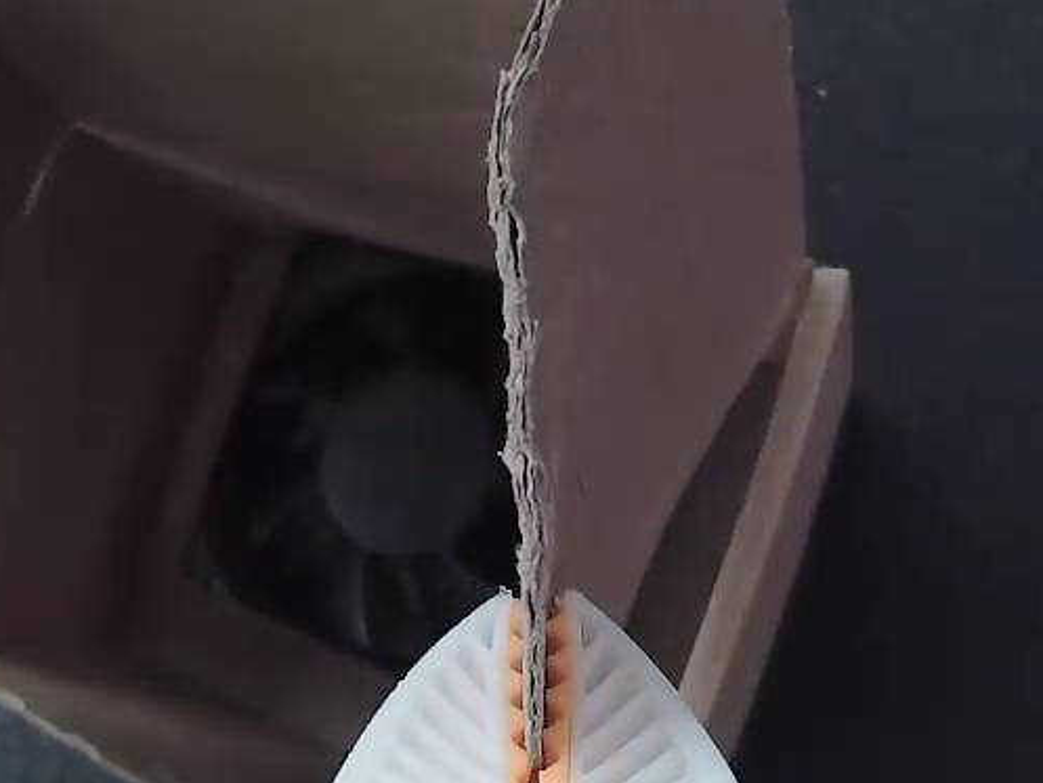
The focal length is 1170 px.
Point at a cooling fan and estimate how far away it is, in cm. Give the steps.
Location: (366, 481)
Edge pixels: (335, 642), (423, 262)
Span in pixels = √((423 - 335)² + (642 - 262)²) = 390 px
Real span ≈ 9.1 cm
Distance from the camera = focal length × real span / span in pixels = 1170 × 9.1 / 390 = 27.3 cm
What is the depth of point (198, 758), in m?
0.235
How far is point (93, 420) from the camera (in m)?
0.273
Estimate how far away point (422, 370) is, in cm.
26.5
